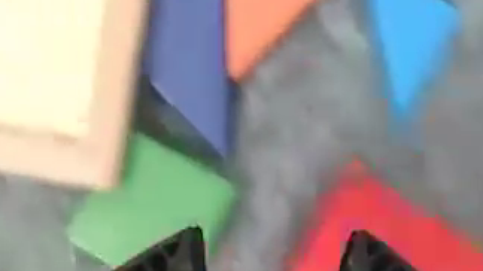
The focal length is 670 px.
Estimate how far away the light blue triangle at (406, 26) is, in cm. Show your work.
True size: about 2.5 cm
Edges: (370, 35), (458, 14)
Size in the image = sqrt((458 - 370)^2 + (35 - 14)^2) = 90 px
Depth = focal length * true size / size in the image = 670 * 2.5 / 90 = 18.6 cm
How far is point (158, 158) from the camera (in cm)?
18.0
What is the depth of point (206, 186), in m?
0.180
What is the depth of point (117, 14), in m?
0.174
